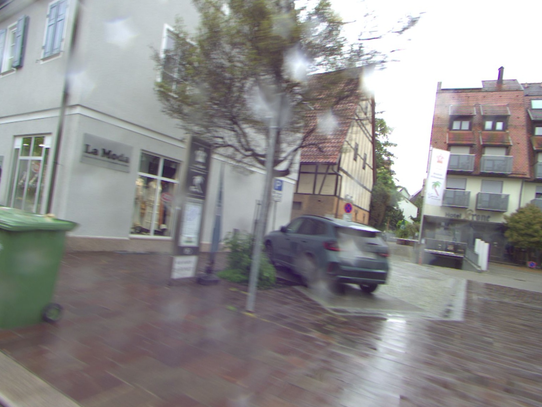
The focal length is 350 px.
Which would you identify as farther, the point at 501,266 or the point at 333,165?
the point at 501,266

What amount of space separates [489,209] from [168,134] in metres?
27.0

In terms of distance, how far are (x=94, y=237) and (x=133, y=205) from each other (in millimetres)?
1250

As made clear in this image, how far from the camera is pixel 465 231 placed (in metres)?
31.0

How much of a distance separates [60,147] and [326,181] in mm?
14467

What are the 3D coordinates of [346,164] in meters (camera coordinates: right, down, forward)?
(4.42, -2.16, 20.88)

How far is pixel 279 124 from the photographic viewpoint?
17.6ft

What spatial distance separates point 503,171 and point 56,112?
3011 centimetres

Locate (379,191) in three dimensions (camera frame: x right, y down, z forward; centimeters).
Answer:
(838, -86, 2767)

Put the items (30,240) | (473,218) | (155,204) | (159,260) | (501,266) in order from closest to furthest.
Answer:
1. (30,240)
2. (159,260)
3. (155,204)
4. (501,266)
5. (473,218)

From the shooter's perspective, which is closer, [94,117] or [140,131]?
[94,117]

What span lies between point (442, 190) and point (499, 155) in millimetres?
7028

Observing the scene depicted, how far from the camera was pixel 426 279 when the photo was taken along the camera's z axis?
540 inches

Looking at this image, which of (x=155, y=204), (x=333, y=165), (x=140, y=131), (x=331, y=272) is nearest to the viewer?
(x=331, y=272)

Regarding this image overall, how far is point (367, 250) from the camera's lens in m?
7.64

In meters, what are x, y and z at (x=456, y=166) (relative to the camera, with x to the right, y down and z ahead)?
(14.85, -2.85, 28.98)

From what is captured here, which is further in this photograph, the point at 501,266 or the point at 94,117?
the point at 501,266

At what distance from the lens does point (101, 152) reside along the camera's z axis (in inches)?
314

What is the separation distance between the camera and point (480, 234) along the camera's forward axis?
31.1 meters

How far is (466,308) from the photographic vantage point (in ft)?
28.2

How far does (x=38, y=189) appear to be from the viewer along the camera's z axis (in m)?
8.37

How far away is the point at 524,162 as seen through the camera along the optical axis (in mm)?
28799

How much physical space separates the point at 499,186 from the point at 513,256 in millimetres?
5625
